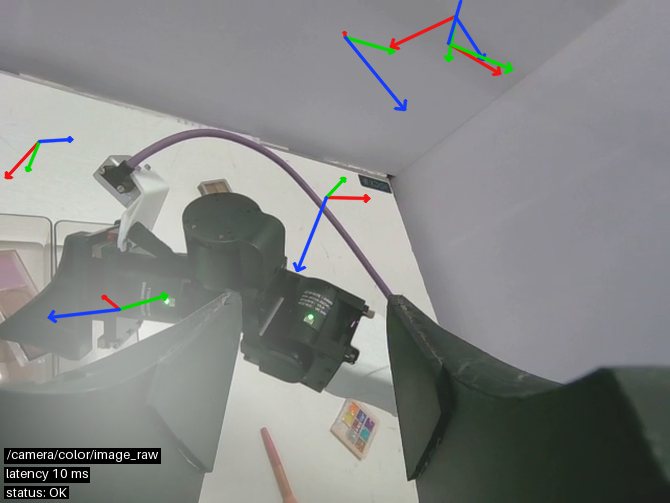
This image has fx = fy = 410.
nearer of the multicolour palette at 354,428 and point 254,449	point 254,449
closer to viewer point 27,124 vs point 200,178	point 27,124
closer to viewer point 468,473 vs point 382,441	point 468,473
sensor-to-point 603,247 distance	72.7 cm
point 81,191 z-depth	54.6 cm
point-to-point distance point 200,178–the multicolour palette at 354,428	47.4 cm
